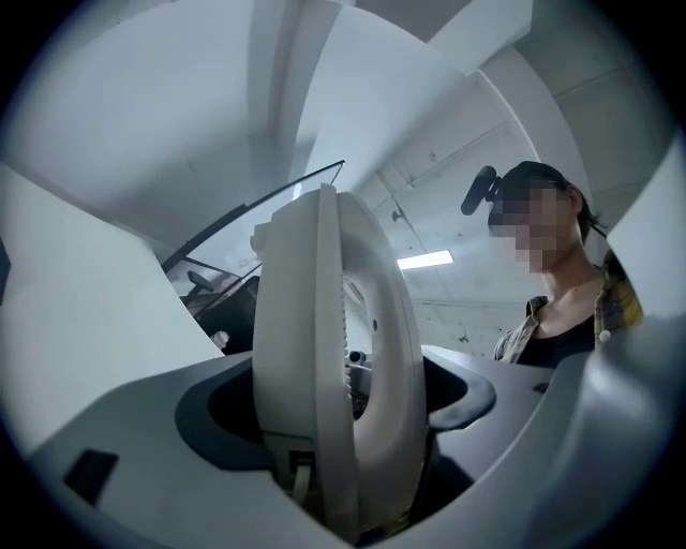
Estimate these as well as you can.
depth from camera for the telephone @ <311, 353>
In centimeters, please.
7.1 centimeters

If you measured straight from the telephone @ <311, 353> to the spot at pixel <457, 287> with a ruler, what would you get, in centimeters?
314.7 centimeters

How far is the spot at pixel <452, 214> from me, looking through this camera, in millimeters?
1772 millimeters

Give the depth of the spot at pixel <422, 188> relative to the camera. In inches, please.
71.4 inches

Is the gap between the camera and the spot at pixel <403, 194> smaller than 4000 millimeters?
yep

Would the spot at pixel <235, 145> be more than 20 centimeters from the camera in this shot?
yep

